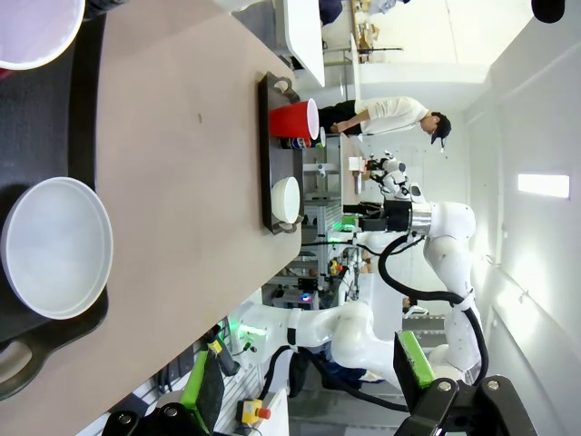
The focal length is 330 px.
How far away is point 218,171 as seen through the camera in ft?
1.86

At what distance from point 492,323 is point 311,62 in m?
3.88

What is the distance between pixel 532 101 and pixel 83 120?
149.62 inches

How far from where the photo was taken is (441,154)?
4503 millimetres

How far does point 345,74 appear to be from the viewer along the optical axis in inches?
140.68

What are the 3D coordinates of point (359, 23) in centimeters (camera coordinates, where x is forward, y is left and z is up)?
(363.4, -88.7, 256.9)

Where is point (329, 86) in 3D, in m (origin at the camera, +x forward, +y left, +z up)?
(3.572, -0.462, 1.576)

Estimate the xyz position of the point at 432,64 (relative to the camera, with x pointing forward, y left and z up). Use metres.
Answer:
(3.511, -1.777, 1.982)

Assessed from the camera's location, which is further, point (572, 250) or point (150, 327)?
point (572, 250)

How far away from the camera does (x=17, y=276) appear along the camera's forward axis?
196 millimetres

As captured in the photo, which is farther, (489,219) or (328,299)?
(489,219)

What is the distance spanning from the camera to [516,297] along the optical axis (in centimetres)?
299.2

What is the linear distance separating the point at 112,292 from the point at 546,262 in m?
3.44

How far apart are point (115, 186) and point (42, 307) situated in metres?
0.18

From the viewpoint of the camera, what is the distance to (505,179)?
337.8 cm

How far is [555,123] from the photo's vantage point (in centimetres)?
227.4

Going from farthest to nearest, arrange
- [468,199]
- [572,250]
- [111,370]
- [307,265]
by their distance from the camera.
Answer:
[468,199]
[307,265]
[572,250]
[111,370]

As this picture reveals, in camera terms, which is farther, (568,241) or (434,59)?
(434,59)

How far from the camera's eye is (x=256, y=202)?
73.3cm

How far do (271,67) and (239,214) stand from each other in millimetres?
419

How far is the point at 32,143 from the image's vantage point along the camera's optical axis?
8.79 inches

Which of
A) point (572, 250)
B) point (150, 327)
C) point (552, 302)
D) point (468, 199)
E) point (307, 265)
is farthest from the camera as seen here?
point (468, 199)

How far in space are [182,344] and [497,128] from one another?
4384 millimetres
